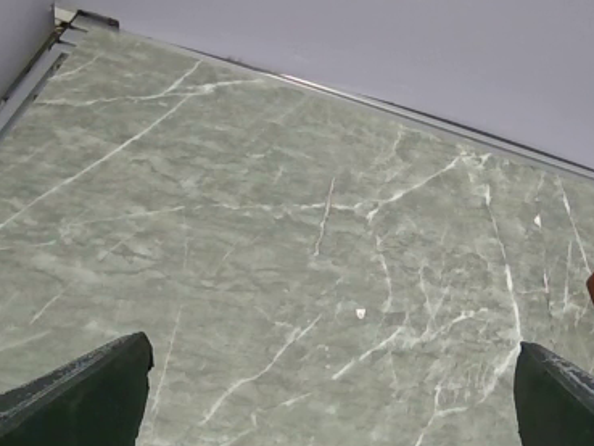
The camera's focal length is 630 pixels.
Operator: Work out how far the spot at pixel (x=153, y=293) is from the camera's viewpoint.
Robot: 19in
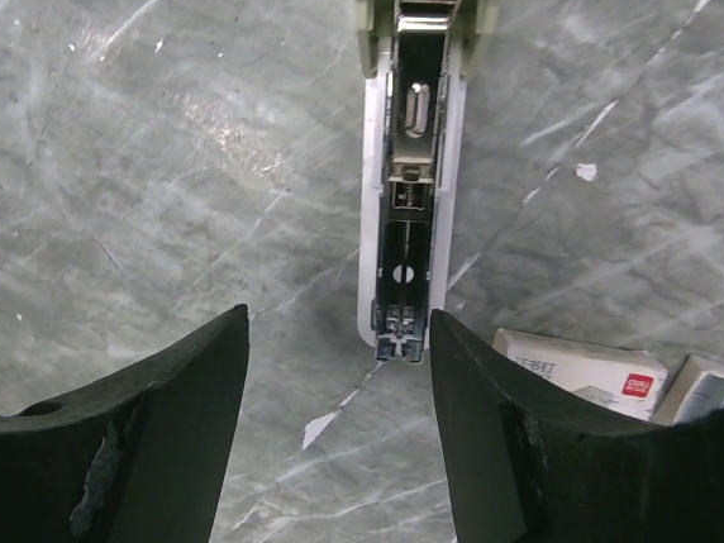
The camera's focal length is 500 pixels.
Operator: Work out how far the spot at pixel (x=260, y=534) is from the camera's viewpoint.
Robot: 9in
